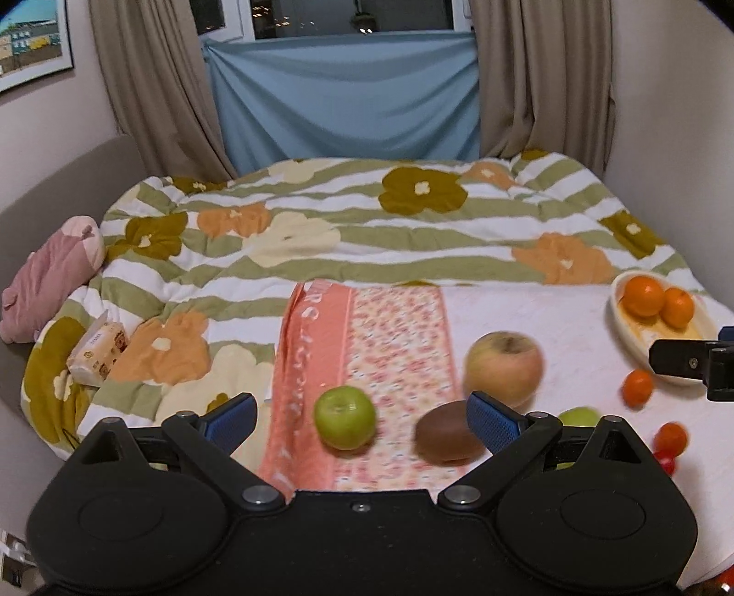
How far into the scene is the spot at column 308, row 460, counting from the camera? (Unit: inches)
About 10.6 inches.
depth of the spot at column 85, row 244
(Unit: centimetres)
Estimated at 65.2 centimetres.
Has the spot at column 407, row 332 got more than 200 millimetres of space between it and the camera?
yes
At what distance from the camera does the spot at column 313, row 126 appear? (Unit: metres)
The depth is 1.327 metres.
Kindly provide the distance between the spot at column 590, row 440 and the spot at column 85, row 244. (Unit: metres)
Estimated: 0.995 metres.
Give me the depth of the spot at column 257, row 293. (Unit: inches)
Approximately 30.4 inches.
